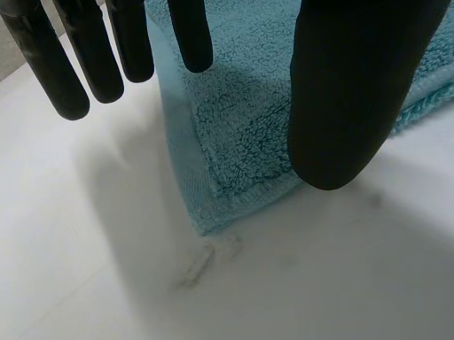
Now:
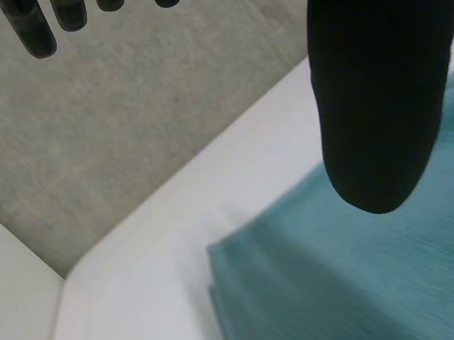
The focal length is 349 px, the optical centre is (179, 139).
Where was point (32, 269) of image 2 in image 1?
out of view
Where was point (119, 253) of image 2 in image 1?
out of view
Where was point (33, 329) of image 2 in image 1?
out of view
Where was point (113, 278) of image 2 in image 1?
out of view
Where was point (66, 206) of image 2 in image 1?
out of view
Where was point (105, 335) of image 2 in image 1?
out of view
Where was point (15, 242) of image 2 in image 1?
out of view
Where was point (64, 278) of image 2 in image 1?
out of view
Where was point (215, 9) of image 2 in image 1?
out of view
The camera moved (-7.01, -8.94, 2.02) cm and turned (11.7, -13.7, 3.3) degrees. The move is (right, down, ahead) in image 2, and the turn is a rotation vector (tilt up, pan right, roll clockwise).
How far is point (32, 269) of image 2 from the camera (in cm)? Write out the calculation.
Same point in image 1: out of view, so can't triangulate
Depth by eye ≈ 54.6 cm
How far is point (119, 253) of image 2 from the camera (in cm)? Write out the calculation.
Same point in image 1: out of view, so can't triangulate
Depth by eye ≈ 51.7 cm
